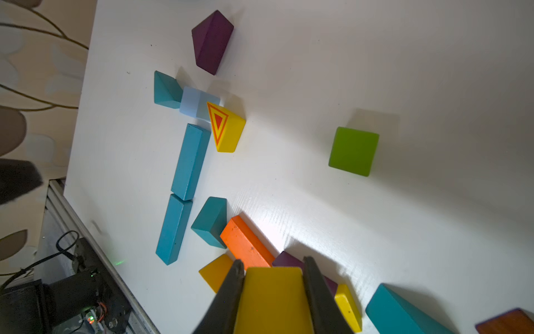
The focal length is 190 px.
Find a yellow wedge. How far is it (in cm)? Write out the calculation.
Position in the image: (225, 127)
Opposite edges: (212, 128), (245, 122)
Size in pixels = sqrt((245 - 212)^2 + (128 - 122)^2) = 34 px
Actual size: about 3.7 cm
Distance from the camera = focal length * actual size / size in pixels = 190 * 3.7 / 34 = 20.7 cm
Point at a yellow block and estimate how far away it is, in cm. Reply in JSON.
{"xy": [272, 297], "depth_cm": 7.7}
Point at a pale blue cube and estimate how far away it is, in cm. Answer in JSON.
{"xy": [199, 102], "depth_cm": 21.1}
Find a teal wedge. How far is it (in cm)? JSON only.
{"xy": [166, 90], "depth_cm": 23.7}
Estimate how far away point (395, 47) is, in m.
0.15
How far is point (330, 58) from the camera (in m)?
0.17
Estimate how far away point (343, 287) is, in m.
0.17
